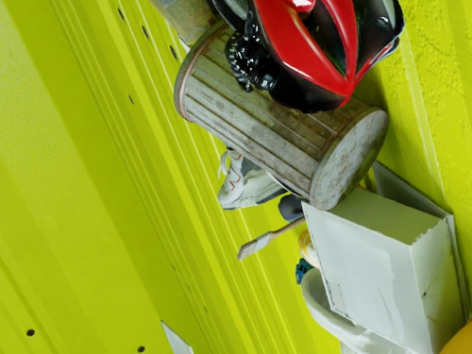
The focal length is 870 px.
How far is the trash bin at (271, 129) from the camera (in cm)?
91.9
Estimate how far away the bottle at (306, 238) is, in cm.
104.8
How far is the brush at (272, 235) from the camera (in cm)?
122.9
